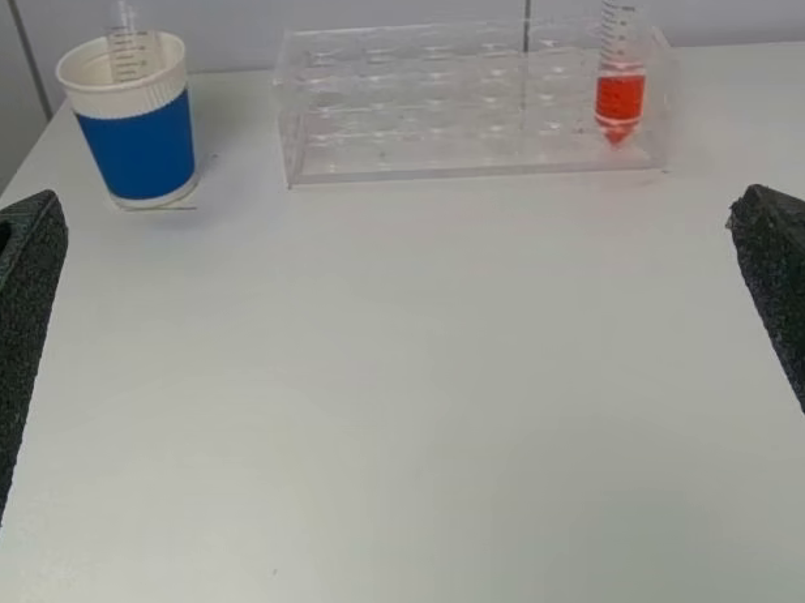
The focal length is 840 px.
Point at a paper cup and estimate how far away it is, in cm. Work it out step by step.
Position in the image: (133, 112)
Opposite edges: (81, 127), (190, 117)
Size in pixels = √((190 - 81)² + (127 - 117)²) = 109 px
True size ≈ 6.7 cm
Distance = focal length × true size / size in pixels = 840 × 6.7 / 109 = 51.6 cm
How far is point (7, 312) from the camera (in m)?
0.099
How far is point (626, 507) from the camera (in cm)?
35.0
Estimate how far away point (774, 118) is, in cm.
58.2
